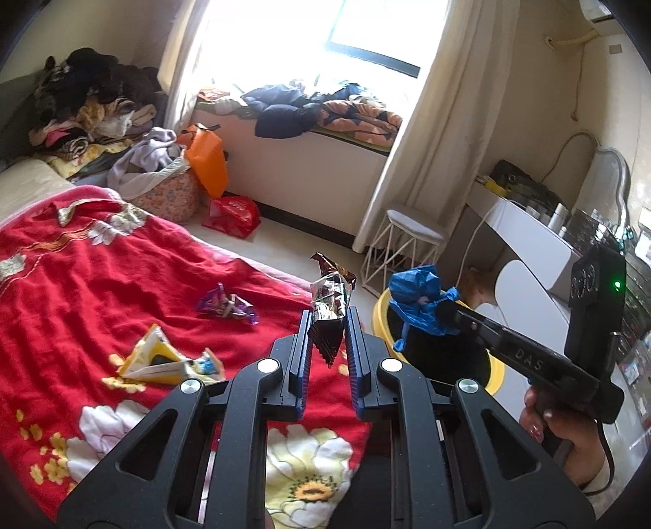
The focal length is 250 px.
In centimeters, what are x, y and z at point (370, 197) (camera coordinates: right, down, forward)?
(26.9, -36.7, 145.8)

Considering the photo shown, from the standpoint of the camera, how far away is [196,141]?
3.769 feet

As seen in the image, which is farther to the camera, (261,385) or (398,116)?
(398,116)

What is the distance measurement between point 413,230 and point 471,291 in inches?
17.66

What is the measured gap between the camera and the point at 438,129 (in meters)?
1.09

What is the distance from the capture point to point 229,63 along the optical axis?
1.52 metres

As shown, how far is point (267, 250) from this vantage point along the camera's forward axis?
138.4cm

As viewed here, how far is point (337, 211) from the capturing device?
5.104ft

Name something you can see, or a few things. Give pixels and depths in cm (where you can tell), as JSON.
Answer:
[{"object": "floral laundry bag", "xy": [171, 195], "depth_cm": 114.9}, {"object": "white wire stool", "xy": [411, 240]}, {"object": "yellow bin", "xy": [382, 309]}, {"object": "white desk", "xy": [533, 243], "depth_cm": 59.7}, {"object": "red blanket", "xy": [81, 285]}, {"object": "orange bag", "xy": [207, 162], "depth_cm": 124.1}]

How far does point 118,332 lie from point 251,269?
8.76 inches

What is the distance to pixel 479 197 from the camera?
1.11 meters

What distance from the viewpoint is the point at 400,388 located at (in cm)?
6.4

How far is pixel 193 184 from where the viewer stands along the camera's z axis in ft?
4.12

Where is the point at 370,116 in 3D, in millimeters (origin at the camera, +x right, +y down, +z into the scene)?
(253, -810, 1250)

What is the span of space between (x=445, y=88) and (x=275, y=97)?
99.9 centimetres

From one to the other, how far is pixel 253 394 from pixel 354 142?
1.46m

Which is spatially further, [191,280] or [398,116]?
[398,116]

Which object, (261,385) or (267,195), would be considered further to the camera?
(267,195)
